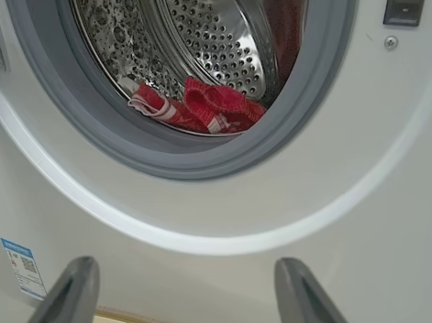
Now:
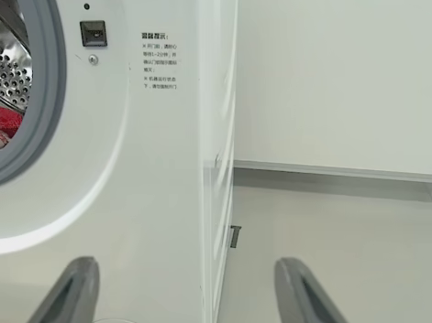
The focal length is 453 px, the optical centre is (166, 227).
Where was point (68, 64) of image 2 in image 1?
[351, 45]
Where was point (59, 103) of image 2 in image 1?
[323, 93]
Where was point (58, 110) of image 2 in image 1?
[319, 100]
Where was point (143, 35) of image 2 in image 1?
out of view
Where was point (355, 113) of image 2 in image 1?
out of view
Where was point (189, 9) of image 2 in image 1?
out of view
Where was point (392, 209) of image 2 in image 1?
out of view
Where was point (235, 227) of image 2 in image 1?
out of view
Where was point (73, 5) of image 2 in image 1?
out of view
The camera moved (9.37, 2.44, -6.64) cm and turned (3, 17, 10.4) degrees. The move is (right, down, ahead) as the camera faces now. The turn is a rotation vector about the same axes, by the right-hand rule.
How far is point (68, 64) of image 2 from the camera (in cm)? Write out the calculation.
In image 1: (351, 45)
Lens distortion: small
With the camera's turn undone = (351, 45) rotated by (-3, -17, -10.4) degrees = (176, 66)
Disparity in x = 176 - 68 = 108 px
Pixels from centre = 176 - 166 = 10 px
Depth = (focal length × move right - pixels from centre × move ahead) / disparity = (453 × 9.37 - 10 × (-6.64)) / 108 = (4244.61 - (-66.4)) / 108 = 4311.01 / 108 = 39.9 cm
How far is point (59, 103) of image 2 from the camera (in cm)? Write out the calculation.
In image 1: (323, 93)
Lens distortion: small
With the camera's turn undone = (323, 93) rotated by (-3, -17, -10.4) degrees = (160, 111)
Disparity in x = 160 - 59 = 101 px
Pixels from centre = 160 - 166 = -6 px
Depth = (focal length × move right - pixels from centre × move ahead) / disparity = (453 × 9.37 - (-6) × (-6.64)) / 101 = (4244.61 - 39.84) / 101 = 4204.77 / 101 = 41.6 cm
